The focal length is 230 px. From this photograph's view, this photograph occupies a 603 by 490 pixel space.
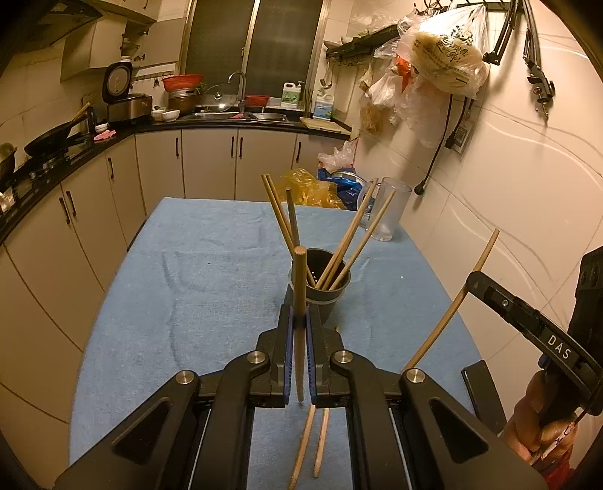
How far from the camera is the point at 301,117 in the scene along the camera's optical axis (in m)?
1.53

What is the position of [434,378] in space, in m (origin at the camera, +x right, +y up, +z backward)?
(0.226, -0.214, -0.292)

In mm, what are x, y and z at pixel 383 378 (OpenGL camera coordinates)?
(29, -44, -67)

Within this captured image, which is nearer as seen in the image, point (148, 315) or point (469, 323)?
point (148, 315)

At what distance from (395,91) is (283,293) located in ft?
3.00

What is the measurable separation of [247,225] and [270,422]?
409mm

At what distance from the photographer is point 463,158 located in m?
0.52

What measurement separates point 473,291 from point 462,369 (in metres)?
0.30

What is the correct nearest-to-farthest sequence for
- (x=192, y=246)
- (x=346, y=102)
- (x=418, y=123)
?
(x=192, y=246)
(x=418, y=123)
(x=346, y=102)

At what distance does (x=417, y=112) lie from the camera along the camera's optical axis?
1.864ft

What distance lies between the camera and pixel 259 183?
59.40 inches

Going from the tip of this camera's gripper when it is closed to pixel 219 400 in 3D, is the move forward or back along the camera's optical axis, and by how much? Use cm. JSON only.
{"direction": "back", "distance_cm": 7.5}

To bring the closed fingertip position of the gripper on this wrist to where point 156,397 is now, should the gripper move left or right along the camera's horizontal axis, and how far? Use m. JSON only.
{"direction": "left", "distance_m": 0.045}

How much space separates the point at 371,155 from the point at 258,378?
123.0cm

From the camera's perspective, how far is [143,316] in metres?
0.29

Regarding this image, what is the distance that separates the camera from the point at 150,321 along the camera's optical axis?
293 mm

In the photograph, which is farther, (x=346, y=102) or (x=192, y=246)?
(x=346, y=102)

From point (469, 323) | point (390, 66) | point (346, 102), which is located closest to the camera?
point (469, 323)

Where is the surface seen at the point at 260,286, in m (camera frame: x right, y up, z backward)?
(-0.066, -0.062, -0.394)

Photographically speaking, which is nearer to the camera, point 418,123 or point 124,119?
point 418,123

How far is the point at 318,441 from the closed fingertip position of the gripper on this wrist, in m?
0.22

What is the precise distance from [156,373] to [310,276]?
0.26m

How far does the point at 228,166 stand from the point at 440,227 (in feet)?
4.16

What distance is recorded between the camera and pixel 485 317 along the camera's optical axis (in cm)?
44.1

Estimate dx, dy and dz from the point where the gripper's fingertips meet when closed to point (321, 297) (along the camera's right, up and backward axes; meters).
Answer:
(0.030, -0.027, -0.162)

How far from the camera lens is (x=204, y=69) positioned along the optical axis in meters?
1.35

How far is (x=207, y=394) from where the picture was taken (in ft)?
0.20
